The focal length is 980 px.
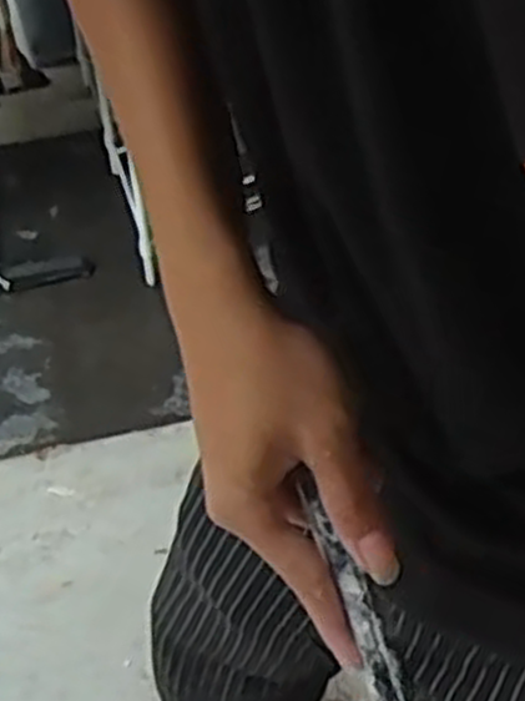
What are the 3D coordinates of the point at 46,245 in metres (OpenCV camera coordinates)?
(-0.455, -0.222, 2.058)

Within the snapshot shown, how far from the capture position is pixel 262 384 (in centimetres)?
36.4

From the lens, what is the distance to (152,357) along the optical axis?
1.799 m

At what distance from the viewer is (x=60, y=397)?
1752 millimetres

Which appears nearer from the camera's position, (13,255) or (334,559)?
(334,559)

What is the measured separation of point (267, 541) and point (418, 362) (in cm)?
9.0

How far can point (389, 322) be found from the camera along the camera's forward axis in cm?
35.6

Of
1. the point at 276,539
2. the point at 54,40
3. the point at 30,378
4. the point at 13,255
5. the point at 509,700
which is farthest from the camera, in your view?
the point at 54,40

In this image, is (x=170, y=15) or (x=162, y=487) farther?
(x=162, y=487)

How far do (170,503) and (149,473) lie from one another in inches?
2.61

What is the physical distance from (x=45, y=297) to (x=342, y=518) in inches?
64.26

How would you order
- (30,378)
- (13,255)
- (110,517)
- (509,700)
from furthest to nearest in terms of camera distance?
(13,255), (30,378), (110,517), (509,700)

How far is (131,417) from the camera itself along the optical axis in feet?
5.637

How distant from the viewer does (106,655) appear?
1.393 m

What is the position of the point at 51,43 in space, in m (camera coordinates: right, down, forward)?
(-0.525, -0.766, 2.434)

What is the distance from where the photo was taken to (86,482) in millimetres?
1616

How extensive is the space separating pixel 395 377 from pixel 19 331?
1.582 meters

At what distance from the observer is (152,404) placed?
1731 mm

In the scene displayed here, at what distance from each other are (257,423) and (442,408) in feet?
0.234

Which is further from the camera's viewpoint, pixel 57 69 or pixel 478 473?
pixel 57 69

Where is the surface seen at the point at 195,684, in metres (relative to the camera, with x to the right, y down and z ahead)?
(-0.061, 0.302, 0.887)

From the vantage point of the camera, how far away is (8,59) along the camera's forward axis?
1766 mm

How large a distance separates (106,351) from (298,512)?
4.780 feet
